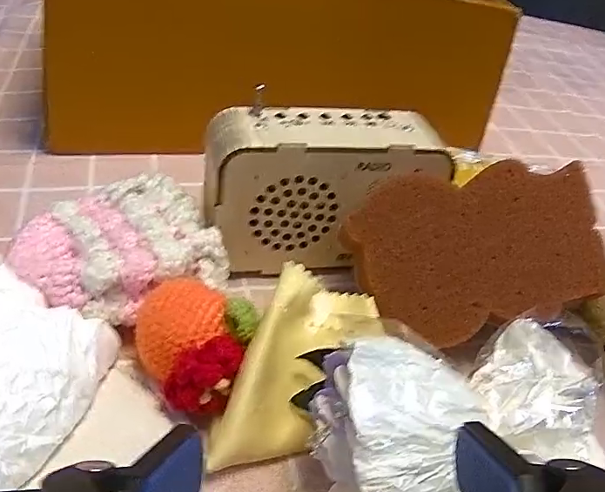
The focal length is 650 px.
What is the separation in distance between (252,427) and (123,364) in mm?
65

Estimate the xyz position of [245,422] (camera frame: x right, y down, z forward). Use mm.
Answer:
(-20, 60, 216)

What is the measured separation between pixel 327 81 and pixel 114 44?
125 millimetres

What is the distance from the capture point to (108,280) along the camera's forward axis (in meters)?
0.243

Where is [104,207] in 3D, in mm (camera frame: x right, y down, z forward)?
(-92, -18, 292)

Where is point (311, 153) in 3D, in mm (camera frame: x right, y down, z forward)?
(4, -39, 273)

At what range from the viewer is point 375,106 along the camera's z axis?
1.286 ft

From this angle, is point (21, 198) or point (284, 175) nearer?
point (284, 175)

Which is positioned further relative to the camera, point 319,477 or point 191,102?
point 191,102

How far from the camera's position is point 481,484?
118 mm

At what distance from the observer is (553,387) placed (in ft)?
0.700

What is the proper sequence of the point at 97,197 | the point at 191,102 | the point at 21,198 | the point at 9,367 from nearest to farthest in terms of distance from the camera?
1. the point at 9,367
2. the point at 97,197
3. the point at 21,198
4. the point at 191,102

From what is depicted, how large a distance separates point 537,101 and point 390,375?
0.453m

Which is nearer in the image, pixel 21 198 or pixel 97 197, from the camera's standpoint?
pixel 97 197

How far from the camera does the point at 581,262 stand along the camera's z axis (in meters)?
0.266

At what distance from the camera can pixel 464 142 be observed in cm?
42.3

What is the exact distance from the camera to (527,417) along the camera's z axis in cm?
20.0

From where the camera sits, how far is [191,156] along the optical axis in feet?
1.273

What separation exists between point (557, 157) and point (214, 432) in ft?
1.191

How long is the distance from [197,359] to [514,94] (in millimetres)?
449

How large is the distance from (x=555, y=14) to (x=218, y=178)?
2.681 feet

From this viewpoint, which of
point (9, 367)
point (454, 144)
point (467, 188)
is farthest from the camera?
point (454, 144)

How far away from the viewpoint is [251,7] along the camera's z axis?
33.8cm
